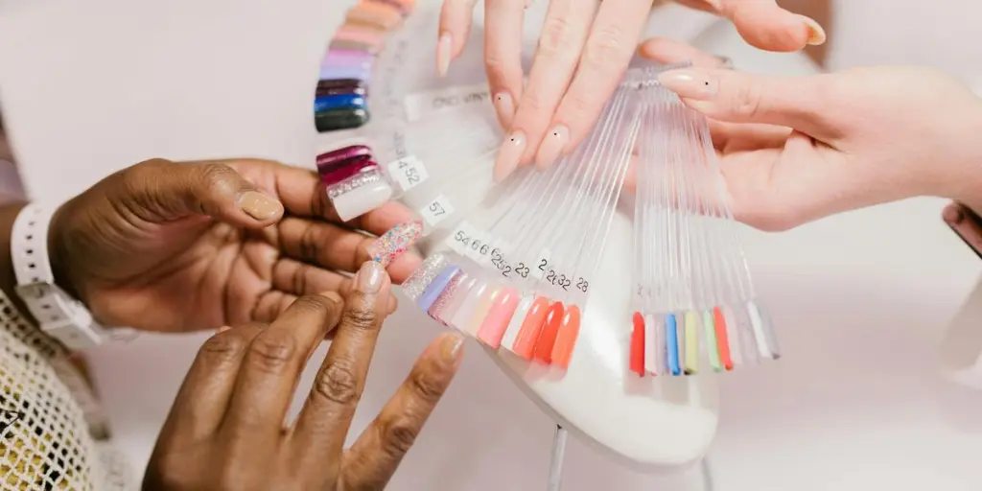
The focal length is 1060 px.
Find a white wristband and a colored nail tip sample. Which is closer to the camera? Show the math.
White wristband: at (43, 283), depth ≈ 48.0 cm
Colored nail tip sample: at (549, 333), depth ≈ 40.8 cm
Comparison: 40.8 < 48.0
Closer to the camera: colored nail tip sample
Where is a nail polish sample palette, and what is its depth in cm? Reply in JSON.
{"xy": [688, 254], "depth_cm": 43.4}
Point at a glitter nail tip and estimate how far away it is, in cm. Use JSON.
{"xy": [360, 195], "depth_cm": 43.2}
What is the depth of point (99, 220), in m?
0.46
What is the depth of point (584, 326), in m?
0.42
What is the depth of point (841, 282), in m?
0.55
